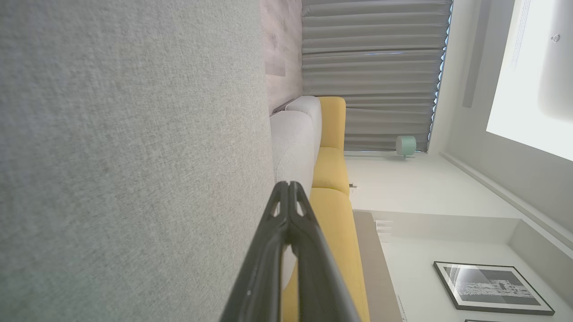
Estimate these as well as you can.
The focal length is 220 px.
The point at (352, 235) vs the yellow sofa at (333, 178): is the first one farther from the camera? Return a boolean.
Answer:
false
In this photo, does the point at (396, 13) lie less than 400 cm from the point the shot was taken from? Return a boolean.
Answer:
true
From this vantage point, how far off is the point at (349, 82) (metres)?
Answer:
roughly 3.34 m
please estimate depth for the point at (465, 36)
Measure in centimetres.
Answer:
roughly 284 cm
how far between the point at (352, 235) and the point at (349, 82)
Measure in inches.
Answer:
roughly 108 in
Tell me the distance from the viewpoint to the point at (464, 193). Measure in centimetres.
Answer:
roughly 225 cm
